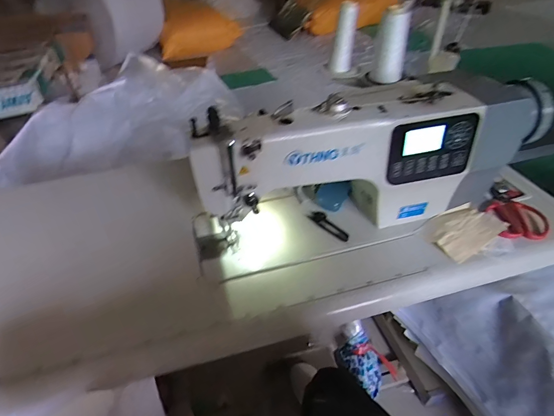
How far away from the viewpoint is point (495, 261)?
0.628m

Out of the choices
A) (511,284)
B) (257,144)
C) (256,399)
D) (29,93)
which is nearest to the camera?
(257,144)

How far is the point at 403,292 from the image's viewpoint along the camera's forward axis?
598mm

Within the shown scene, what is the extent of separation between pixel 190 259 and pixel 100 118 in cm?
117.3

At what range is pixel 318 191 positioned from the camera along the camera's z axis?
2.406 ft

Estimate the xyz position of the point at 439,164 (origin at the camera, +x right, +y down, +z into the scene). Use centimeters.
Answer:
(27.1, -7.3, 61.7)

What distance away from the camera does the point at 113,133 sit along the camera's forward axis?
1.551 meters

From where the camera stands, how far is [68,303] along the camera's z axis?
0.667m

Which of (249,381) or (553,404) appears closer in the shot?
(553,404)

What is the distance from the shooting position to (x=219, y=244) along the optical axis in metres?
0.665

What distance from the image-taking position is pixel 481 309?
87.4 cm

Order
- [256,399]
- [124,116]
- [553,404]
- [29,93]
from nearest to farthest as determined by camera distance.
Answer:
1. [553,404]
2. [256,399]
3. [124,116]
4. [29,93]

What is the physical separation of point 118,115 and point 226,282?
1.247 meters

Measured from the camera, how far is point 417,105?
0.592m

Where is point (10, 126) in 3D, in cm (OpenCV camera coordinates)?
(-152.4, -46.7, 198.0)

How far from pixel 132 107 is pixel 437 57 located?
1.243m

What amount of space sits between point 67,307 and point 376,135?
63.8 centimetres

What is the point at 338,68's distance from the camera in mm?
1035

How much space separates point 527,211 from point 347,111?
410mm

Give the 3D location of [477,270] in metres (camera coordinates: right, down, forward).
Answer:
(0.337, 0.106, 0.620)

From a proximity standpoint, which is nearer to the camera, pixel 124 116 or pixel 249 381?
pixel 249 381

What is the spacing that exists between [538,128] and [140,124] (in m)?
1.466

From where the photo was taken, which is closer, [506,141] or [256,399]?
[506,141]
